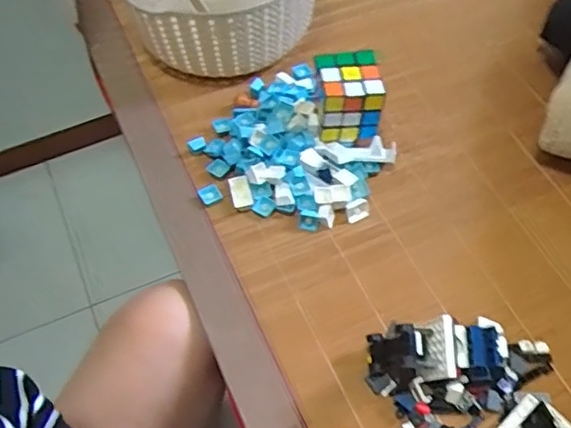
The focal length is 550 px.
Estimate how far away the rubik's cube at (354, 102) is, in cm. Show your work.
Edge pixels: (350, 51), (350, 144)
Real span: about 9.5 cm
Span in pixels = 144 - 51 = 93 px
Depth = focal length * real span / span in pixels = 550 * 9.5 / 93 = 56.2 cm
